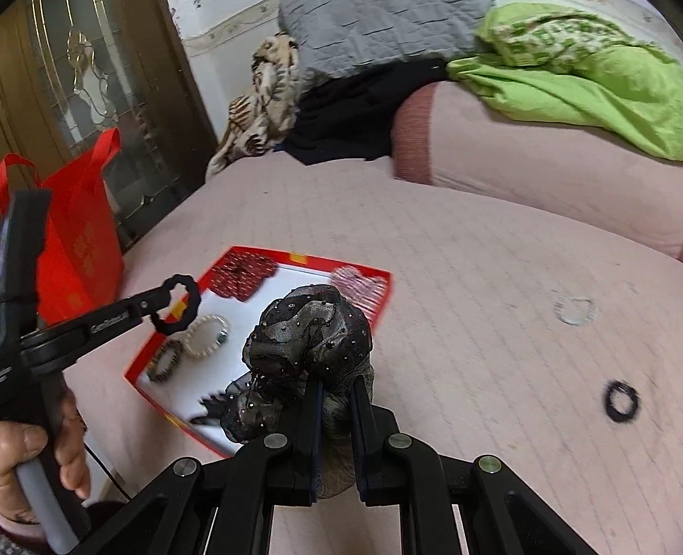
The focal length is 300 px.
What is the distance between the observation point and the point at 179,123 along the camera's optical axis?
0.957m

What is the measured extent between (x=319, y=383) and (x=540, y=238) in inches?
17.89

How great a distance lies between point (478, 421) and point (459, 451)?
3.5 centimetres

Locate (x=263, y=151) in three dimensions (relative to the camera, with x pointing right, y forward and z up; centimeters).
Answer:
(-22.9, 80.5, 38.1)

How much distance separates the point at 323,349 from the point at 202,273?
1.418ft

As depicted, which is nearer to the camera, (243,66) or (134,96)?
(134,96)

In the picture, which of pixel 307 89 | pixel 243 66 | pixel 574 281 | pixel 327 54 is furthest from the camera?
pixel 243 66

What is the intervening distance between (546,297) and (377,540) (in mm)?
336

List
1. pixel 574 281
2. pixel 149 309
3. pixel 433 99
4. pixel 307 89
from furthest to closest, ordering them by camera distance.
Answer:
pixel 307 89, pixel 433 99, pixel 574 281, pixel 149 309

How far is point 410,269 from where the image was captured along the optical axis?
39.0 cm

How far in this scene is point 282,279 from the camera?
40.6 cm

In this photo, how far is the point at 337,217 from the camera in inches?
20.28

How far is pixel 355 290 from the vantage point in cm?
32.6

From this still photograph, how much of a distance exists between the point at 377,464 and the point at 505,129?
0.596m

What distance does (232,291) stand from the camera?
372 millimetres

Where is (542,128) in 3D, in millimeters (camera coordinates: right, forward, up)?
(380, 410, 293)

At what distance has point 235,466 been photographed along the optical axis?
2.31 inches

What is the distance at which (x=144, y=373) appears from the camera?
311 millimetres

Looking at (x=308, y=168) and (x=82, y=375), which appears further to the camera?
(x=308, y=168)

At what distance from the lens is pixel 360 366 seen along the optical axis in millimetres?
109

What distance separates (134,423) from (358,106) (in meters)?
0.752

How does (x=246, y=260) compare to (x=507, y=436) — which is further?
(x=246, y=260)

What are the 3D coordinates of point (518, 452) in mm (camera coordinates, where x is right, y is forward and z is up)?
(164, 196, -153)
